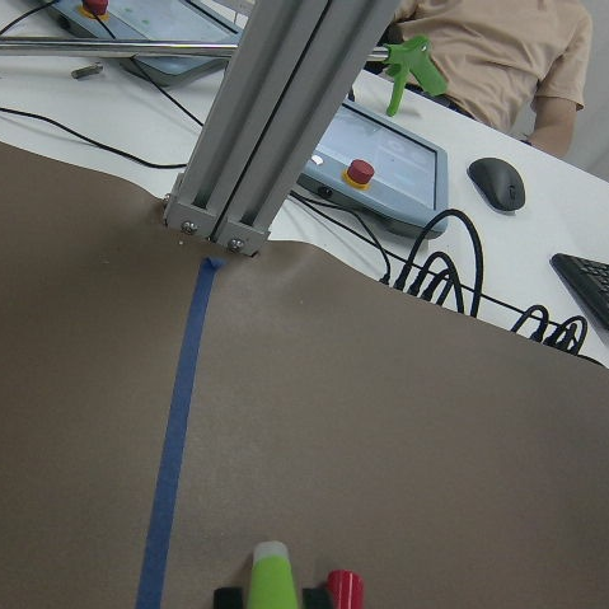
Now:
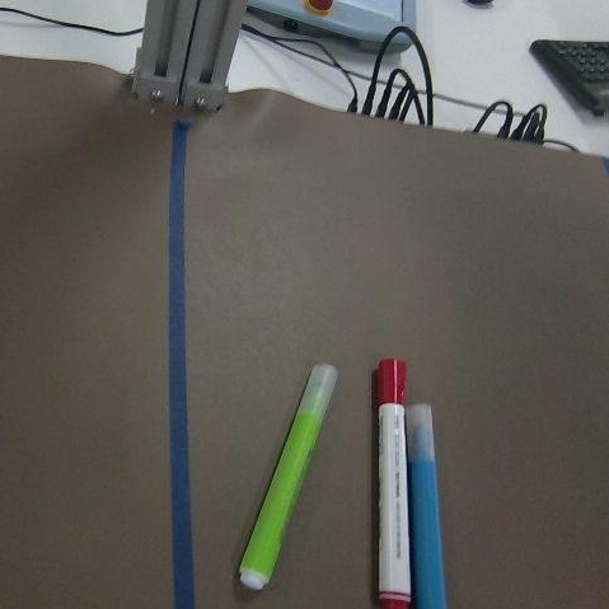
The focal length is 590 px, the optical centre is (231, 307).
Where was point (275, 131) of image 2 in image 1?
[311, 290]
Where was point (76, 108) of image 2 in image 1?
[97, 222]
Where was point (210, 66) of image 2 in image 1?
[255, 209]
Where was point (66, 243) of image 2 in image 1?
[48, 374]
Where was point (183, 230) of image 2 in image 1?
[194, 384]
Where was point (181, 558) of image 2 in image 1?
out of view
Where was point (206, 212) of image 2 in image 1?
[224, 367]
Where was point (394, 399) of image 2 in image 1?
out of view
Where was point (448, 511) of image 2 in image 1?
out of view
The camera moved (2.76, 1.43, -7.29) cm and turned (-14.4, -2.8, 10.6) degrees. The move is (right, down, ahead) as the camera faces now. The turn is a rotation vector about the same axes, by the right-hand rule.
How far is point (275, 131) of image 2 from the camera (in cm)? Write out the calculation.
Same point in image 1: (311, 290)
Lens distortion: small
Corrected for the turn = (311, 290) rotated by (14.4, 2.8, -10.6) degrees = (326, 119)
Shift in x = 326 - 275 = 51 px
Pixels from centre = 326 - 231 = 95 px
Depth = (focal length * move right - pixels from centre * move ahead) / shift = (590 * 2.76 - 95 * (-7.29)) / 51 = (1628.4 - (-692.55)) / 51 = 2320.95 / 51 = 45.5 cm
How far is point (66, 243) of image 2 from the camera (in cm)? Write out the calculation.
Same point in image 1: (48, 374)
Lens distortion: small
Corrected for the turn = (48, 374) rotated by (14.4, 2.8, -10.6) degrees = (81, 255)
Shift in x = 81 - 66 = 15 px
Pixels from centre = 81 - 231 = -150 px
Depth = (focal length * move right - pixels from centre * move ahead) / shift = (590 * 2.76 - (-150) * (-7.29)) / 15 = (1628.4 - 1093.5) / 15 = 534.9 / 15 = 35.7 cm
